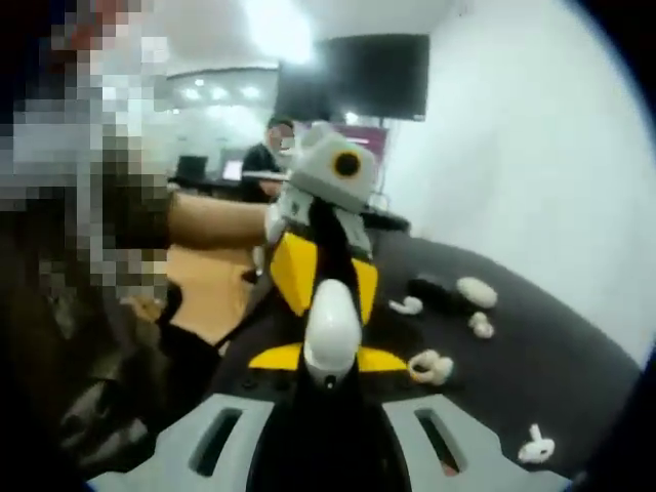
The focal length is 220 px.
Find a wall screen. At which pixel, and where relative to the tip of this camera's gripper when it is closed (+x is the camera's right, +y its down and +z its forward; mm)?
(374, 77), offset (151, -646, 443)

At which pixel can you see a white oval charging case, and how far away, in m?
[332, 326], 0.080 m

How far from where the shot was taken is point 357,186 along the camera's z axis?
199 mm

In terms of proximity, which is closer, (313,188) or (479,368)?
(479,368)

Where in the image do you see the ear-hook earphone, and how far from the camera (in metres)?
(431, 365), 0.112 metres

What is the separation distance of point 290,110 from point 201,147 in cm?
206.6

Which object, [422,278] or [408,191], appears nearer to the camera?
[422,278]

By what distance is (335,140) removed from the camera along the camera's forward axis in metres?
0.177

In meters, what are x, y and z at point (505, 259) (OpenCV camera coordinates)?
(0.628, 0.044, 0.577)

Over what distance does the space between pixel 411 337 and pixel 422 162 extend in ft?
4.458

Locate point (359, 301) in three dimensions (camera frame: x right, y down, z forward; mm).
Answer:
(18, 31, 119)

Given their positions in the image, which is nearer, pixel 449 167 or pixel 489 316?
pixel 489 316

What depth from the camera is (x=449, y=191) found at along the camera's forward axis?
96.2 centimetres

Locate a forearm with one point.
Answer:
(209,219)

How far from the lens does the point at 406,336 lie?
0.509 feet

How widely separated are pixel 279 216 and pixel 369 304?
0.274 feet

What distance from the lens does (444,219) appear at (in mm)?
997

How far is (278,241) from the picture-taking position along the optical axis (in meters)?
0.144

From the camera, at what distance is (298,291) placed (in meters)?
0.103

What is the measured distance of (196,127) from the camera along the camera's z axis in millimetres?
2076

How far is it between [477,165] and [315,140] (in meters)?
0.917
